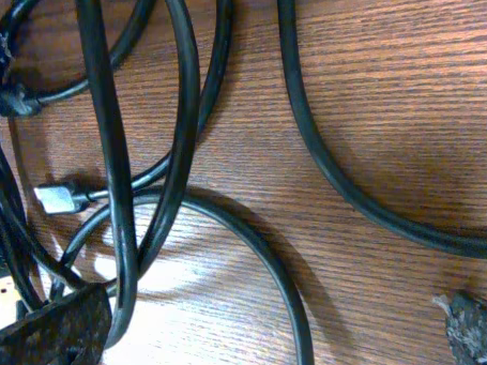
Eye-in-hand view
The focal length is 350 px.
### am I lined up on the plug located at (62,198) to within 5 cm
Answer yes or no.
No.

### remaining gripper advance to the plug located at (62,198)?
Approximately 6.7 cm.

